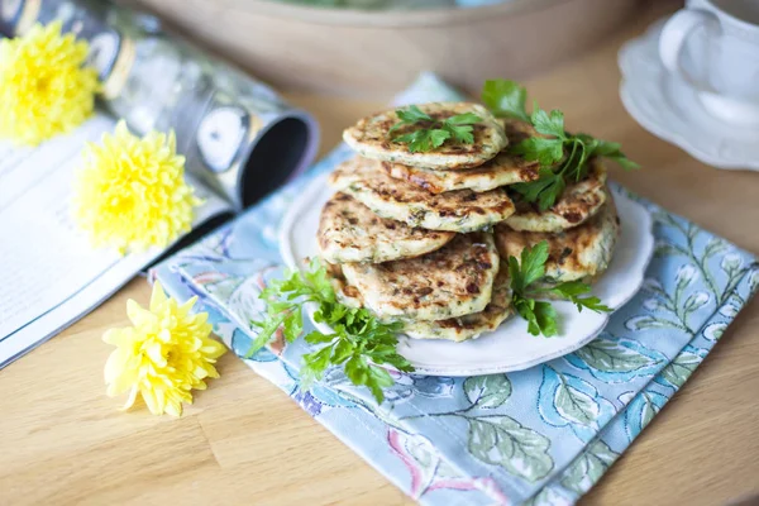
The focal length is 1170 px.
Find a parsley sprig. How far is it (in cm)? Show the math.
Location: (345, 335)
Opposite edges: (263, 290), (409, 371)
Span in the image = √((409 - 263)² + (371 - 290)²) = 167 px
Physical span ≈ 8.9 cm
Depth = focal length × physical span / span in the image = 1170 × 8.9 / 167 = 62.4 cm
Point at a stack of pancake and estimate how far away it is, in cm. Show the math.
Location: (452, 224)
Opposite edges: (320, 227), (616, 222)
Span in the image = √((616 - 320)² + (227 - 222)²) = 296 px
Physical span ≈ 16.1 cm
Depth = focal length × physical span / span in the image = 1170 × 16.1 / 296 = 63.6 cm
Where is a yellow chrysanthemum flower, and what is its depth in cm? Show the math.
Location: (161, 354)
Opposite edges: (128, 407), (195, 297)
Span in the image = √((195 - 128)² + (407 - 297)²) = 129 px
Physical span ≈ 6.9 cm
Depth = focal length × physical span / span in the image = 1170 × 6.9 / 129 = 62.6 cm
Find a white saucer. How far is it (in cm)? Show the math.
Location: (512, 330)
Opposite edges: (285, 259), (631, 297)
Span in the image = √((631 - 285)² + (297 - 259)²) = 348 px
Physical span ≈ 19.2 cm
Depth = focal length × physical span / span in the image = 1170 × 19.2 / 348 = 64.6 cm
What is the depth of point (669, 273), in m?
0.707
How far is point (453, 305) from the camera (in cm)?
62.0
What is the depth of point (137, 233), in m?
0.712
